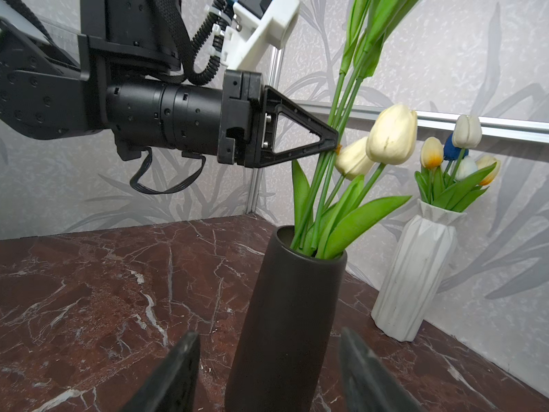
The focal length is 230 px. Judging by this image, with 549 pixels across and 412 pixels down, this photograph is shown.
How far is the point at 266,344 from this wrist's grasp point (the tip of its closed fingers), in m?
0.131

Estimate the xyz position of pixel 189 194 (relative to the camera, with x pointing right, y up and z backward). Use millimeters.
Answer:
(-294, 36, -784)

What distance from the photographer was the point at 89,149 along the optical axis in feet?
1.854

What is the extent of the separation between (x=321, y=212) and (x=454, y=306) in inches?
19.48

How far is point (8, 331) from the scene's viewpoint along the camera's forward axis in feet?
0.952

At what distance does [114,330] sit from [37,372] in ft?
0.274

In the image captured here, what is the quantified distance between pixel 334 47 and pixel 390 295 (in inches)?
25.30

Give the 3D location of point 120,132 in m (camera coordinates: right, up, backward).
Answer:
(-0.140, 0.063, -0.206)

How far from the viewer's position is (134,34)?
182 mm

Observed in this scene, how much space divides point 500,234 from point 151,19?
0.636 metres

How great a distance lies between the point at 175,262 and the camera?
50.9 cm

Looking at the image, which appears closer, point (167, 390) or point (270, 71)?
point (167, 390)

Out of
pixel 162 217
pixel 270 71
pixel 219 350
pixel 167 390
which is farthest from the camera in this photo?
pixel 270 71

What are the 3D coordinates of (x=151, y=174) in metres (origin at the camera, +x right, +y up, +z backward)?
(-0.371, 0.087, -0.683)

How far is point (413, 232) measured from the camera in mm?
414

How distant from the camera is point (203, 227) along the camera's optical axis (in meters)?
0.698

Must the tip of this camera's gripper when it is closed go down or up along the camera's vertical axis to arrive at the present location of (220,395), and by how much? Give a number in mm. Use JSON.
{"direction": "down", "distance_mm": 168}

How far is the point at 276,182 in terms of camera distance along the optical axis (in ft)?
2.894

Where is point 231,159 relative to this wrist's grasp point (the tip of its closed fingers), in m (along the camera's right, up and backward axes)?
(-0.030, 0.085, -0.088)

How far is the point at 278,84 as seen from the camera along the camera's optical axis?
84.3cm

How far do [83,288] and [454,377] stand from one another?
0.638 m

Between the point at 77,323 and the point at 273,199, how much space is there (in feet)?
2.176

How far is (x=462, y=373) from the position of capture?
40.4cm

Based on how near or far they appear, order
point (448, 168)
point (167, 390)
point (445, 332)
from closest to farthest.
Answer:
point (167, 390) < point (448, 168) < point (445, 332)

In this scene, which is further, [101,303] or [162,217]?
[162,217]

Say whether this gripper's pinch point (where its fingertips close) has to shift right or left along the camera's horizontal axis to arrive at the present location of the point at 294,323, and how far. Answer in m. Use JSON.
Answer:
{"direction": "right", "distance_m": 0.021}
